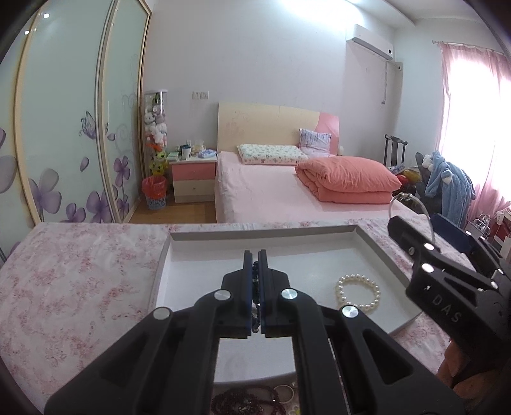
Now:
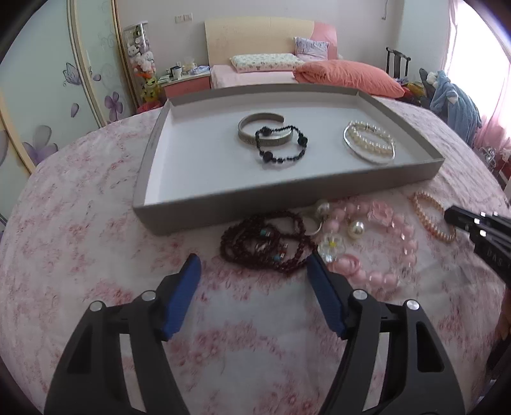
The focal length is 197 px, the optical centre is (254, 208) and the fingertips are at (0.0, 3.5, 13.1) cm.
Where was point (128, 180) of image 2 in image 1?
[129, 318]
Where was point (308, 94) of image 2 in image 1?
[307, 237]
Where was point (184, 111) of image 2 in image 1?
[184, 247]
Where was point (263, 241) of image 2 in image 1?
[245, 405]
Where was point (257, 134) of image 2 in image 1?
[252, 305]
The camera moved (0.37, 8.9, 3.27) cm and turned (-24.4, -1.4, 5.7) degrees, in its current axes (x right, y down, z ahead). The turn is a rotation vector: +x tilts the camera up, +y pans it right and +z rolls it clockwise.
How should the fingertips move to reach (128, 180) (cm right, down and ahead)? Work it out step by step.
In image 1: (129, 318)
Lens distortion: too large to triangulate
Estimated depth ≈ 17.6 cm
Right of the camera ≈ -13.4 cm
Down from the camera ≈ -2.9 cm
From the fingertips = (right, down, depth) - fingertips = (-13.4, -2.9, 17.6) - (0.0, 3.5, 13.1) = (-13.4, -6.4, 4.5) cm
Would the fingertips close on that exact spot? no
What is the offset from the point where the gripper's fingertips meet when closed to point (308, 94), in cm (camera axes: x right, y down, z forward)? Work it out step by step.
In image 1: (307, 237)
Lens distortion: too large to triangulate
Estimated depth ≈ 26.6 cm
Right of the camera ≈ 8.5 cm
Down from the camera ≈ -18.2 cm
From the fingertips = (right, down, depth) - fingertips = (8.5, -18.2, 26.6) - (0.0, 3.5, 13.1) = (8.5, -21.7, 13.5) cm
Would the fingertips close on that exact spot? no
